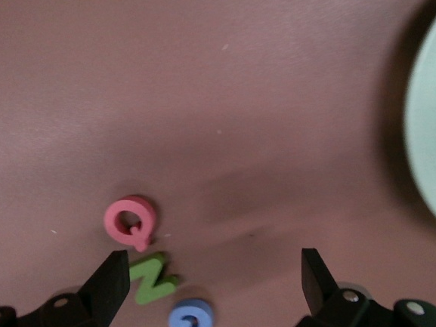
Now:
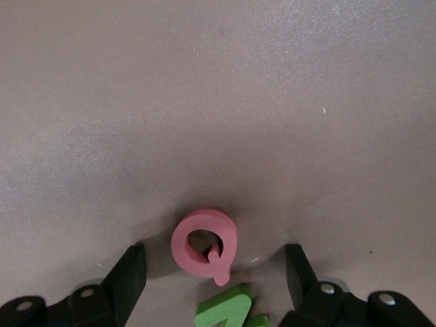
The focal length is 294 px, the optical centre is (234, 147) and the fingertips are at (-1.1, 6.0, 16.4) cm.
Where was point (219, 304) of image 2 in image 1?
[137, 265]
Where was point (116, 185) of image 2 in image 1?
[68, 175]
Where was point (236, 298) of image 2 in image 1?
[150, 261]
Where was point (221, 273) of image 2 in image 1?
[139, 242]
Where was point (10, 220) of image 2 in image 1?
out of view
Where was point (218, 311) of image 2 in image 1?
[137, 270]
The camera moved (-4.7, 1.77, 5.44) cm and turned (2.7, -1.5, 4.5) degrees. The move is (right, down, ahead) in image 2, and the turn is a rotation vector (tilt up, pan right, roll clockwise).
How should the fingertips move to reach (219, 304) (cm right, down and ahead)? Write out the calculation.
Match in image 1: (137, 265)
Lens distortion: small
Corrected for the turn = (137, 265) rotated by (-2.7, 1.5, -4.5) degrees = (154, 287)
Shift in x = 154 − 219 = -65 px
Pixels from centre = 154 − 234 = -80 px
Depth = (focal length × move right − pixels from centre × move ahead) ÷ shift = (294 × (-4.7) − (-80) × 5.44) ÷ (-65) = (-1381.8 − (-435.2)) ÷ (-65) = -946.6 ÷ (-65) = 14.6 cm
Right of the camera = (x − centre x) × depth ÷ focal length = (219 − 234) × 14.6 ÷ 294 = -0.7 cm
Down from the camera = (y − centre y) × depth ÷ focal length = (304 − 147) × 14.6 ÷ 294 = 7.8 cm
Offset = (right, down, depth) − fingertips = (-0.7, 7.8, 14.6) − (-1.1, 6.0, 16.4) = (0.4, 1.8, -1.8) cm
Would closing now pinch that exact spot? maybe
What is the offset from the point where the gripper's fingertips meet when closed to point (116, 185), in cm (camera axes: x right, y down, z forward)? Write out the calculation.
Match in image 1: (68, 175)
Lens distortion: small
Corrected for the turn = (68, 175) rotated by (-2.7, 1.5, -4.5) degrees = (80, 201)
Shift in x = 80 − 116 = -36 px
Pixels from centre = 80 − 234 = -154 px
Depth = (focal length × move right − pixels from centre × move ahead) ÷ shift = (294 × (-4.7) − (-154) × 5.44) ÷ (-36) = (-1381.8 − (-837.76)) ÷ (-36) = -544.04 ÷ (-36) = 15.1 cm
Right of the camera = (x − centre x) × depth ÷ focal length = (116 − 234) × 15.1 ÷ 294 = -6.1 cm
Down from the camera = (y − centre y) × depth ÷ focal length = (185 − 147) × 15.1 ÷ 294 = 2.0 cm
Offset = (right, down, depth) − fingertips = (-6.1, 2.0, 15.1) − (-1.1, 6.0, 16.4) = (-5.0, -4.0, -1.3) cm
Would closing now pinch that exact spot? no
